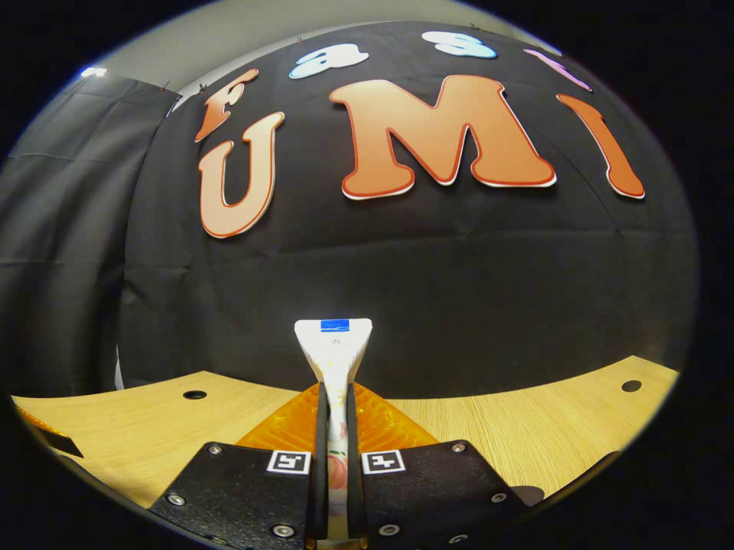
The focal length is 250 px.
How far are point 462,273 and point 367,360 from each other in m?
0.21

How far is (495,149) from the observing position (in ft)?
0.96

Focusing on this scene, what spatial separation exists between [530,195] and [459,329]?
25.2 centimetres

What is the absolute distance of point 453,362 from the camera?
332 millimetres

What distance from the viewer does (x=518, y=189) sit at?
29.1 cm

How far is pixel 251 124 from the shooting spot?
43.2 cm

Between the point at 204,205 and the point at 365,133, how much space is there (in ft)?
1.39

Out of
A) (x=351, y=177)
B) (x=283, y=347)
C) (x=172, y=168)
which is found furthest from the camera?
(x=172, y=168)

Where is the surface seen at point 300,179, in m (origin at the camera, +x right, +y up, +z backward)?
(-0.114, 0.196, -0.394)

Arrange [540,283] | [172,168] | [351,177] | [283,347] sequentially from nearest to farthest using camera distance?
[540,283] < [351,177] < [283,347] < [172,168]

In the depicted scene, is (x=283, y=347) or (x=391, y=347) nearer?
(x=391, y=347)

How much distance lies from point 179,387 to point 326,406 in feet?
1.61

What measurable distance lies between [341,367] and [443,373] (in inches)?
10.39

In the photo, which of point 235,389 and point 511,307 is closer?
point 511,307

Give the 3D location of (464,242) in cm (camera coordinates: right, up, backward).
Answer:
(13.9, 5.2, -32.4)

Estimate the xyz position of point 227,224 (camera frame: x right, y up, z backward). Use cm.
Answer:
(-29.4, 12.6, -45.0)

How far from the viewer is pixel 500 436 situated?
19.9cm

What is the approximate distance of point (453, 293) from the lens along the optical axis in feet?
1.09

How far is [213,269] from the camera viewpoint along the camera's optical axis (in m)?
0.47

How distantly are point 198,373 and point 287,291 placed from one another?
38.3cm

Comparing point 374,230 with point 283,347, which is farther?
point 283,347

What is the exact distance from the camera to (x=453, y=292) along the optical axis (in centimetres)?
33.1

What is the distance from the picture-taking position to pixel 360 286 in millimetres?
370
